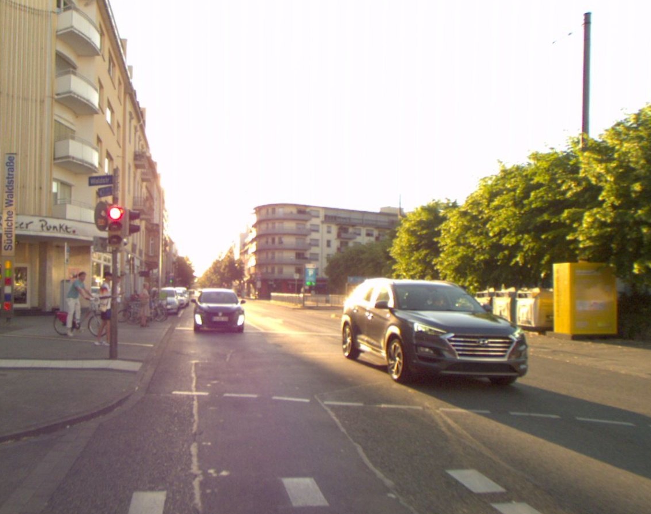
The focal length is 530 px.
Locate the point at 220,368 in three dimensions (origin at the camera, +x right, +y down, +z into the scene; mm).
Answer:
(-2134, 2197, 9940)

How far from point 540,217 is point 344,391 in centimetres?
1589

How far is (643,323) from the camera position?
18096 millimetres

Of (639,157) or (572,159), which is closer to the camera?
(639,157)

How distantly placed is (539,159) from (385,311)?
49.0 feet

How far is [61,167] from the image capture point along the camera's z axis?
24.0m

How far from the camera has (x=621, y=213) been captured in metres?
18.0

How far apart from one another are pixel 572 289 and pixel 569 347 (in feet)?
6.86

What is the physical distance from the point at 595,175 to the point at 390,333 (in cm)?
1211

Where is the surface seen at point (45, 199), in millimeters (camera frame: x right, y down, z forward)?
(-13422, -2748, 22960)

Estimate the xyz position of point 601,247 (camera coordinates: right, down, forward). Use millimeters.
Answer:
(7943, -207, 18185)

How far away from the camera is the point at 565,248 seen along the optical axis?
67.0ft

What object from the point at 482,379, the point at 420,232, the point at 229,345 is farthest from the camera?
the point at 420,232

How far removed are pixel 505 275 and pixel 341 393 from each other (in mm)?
18051

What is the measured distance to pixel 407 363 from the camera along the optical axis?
337 inches

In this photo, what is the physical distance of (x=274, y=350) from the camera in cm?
1332

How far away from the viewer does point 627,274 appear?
17910 millimetres

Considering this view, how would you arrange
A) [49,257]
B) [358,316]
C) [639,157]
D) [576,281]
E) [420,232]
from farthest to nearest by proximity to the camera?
[420,232] > [49,257] > [576,281] > [639,157] > [358,316]

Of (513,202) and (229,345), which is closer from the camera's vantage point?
(229,345)

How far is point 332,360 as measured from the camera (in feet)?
38.6

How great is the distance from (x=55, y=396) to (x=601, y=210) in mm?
17091

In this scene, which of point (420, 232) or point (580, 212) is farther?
point (420, 232)

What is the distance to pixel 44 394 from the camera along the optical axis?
6.94 metres
